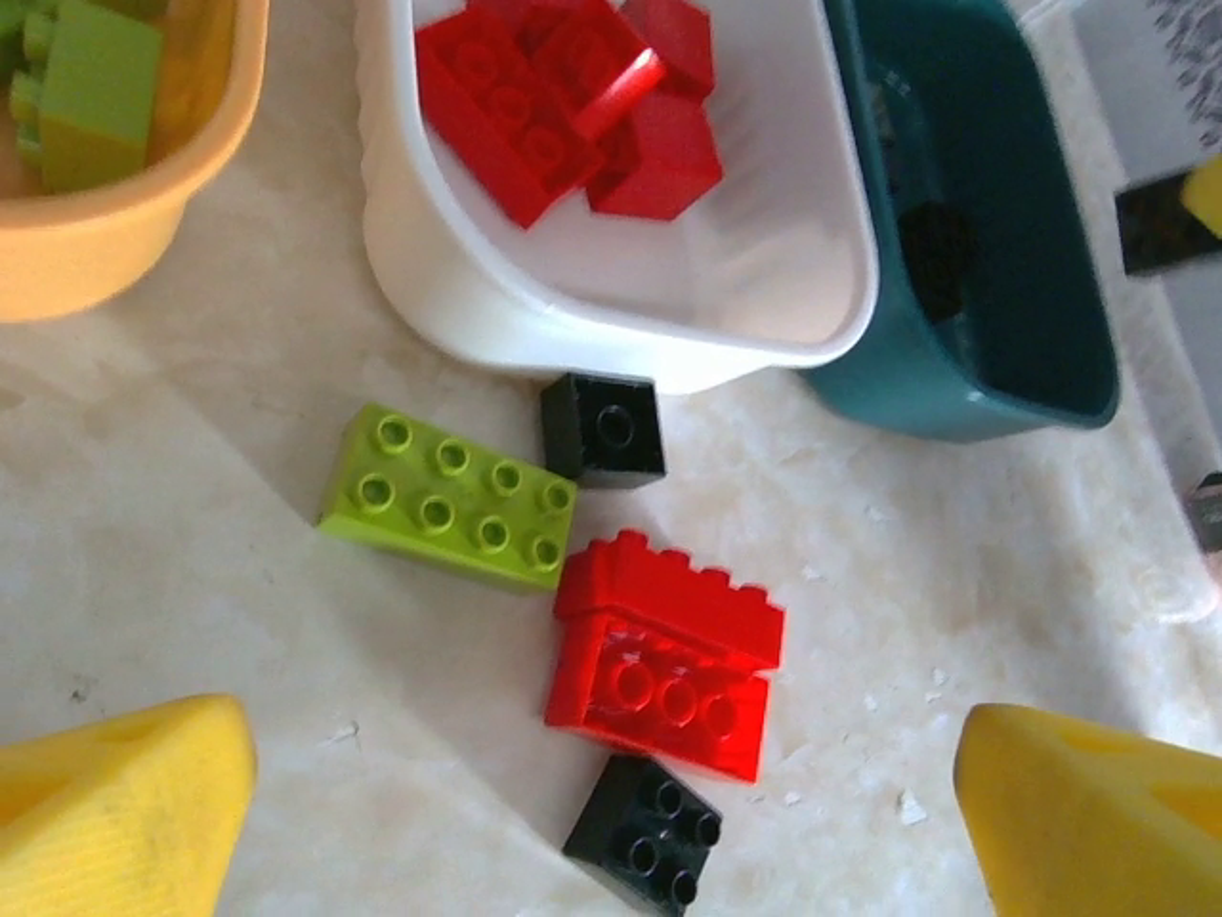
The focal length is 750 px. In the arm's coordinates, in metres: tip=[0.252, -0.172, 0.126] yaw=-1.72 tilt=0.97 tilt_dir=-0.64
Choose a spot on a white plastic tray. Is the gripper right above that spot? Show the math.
White plastic tray: at (573, 354)
Where the gripper would land: (338, 738)
Error right in the picture ≈ 0.040 m
Error up in the picture ≈ 0.099 m
Picture right, in the arm's axes = (cos(yaw), sin(yaw)) = (cos(-1.72), sin(-1.72)) = (-0.149, -0.989)
Picture up, in the arm's axes = (-sin(yaw), cos(yaw)) = (0.989, -0.149)
Move = error right × picture right + error up × picture up = 0.040 × (-0.149, -0.989) + 0.099 × (0.989, -0.149) = (0.092, -0.054) m
New position = tip + move = (0.252, -0.172) + (0.092, -0.054) = (0.344, -0.226) m
Distance to move = √(0.092² + (-0.054)²) = 0.107 m
Lined up (within 0.02 m)? 0.107 ≥ 0.02, so no
